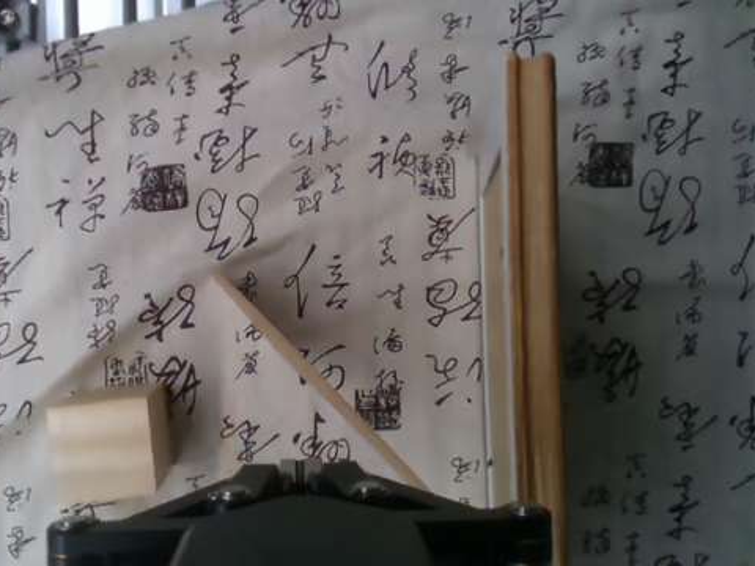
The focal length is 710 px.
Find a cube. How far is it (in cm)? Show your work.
Position in the image: (107, 425)
Endpoints: (51, 450), (169, 438)
Apparent span = √((169 − 51)² + (450 − 438)²) = 119 px
Physical span ≈ 7.0 cm
Distance = focal length × physical span / apparent span = 710 × 7.0 / 119 = 41.8 cm
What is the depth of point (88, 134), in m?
0.48
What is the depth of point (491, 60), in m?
0.48
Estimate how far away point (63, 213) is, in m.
0.47
